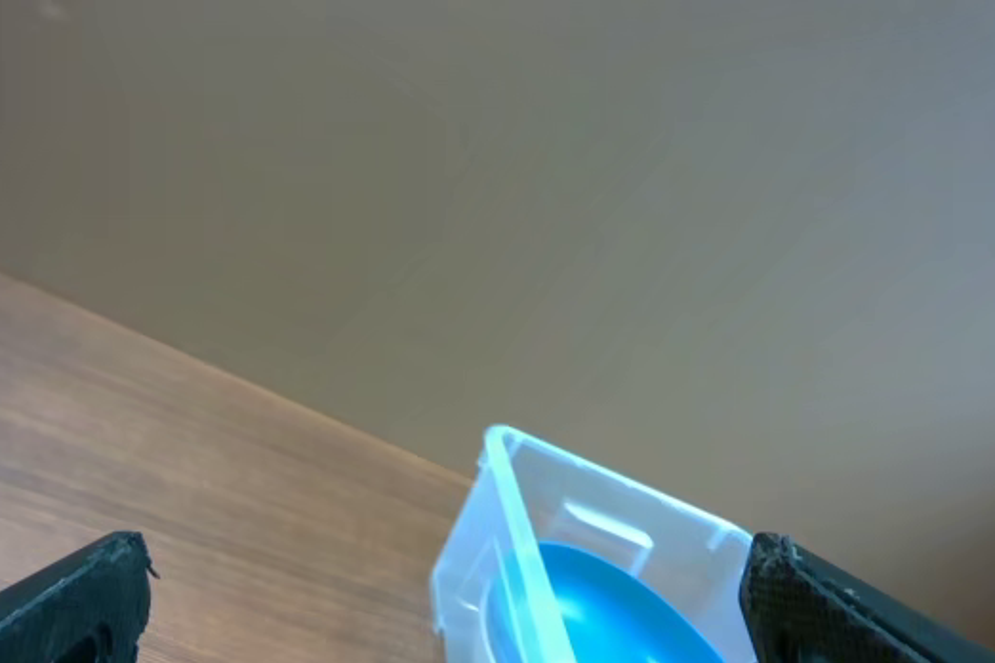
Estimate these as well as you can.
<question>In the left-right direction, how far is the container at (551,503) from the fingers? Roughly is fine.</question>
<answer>It's 8cm right.</answer>
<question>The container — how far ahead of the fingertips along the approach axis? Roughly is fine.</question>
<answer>About 32cm.</answer>
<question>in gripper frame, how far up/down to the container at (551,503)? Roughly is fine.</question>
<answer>Shift 26cm down.</answer>
